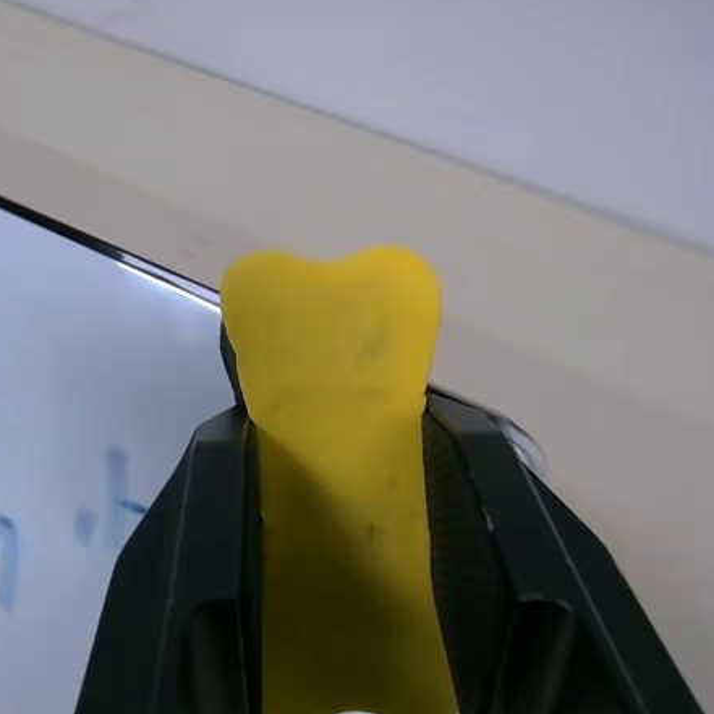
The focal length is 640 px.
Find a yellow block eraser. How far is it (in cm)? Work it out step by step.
Location: (342, 478)
Opposite edges: (328, 261), (349, 709)
Size in pixels = sqrt((349 - 328)^2 + (709 - 261)^2) = 448 px
True size ≈ 6.5 cm
Distance from the camera = focal length * true size / size in pixels = 640 * 6.5 / 448 = 9.3 cm
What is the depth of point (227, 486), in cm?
7.2
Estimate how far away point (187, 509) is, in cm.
7.0
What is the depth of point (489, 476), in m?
0.071
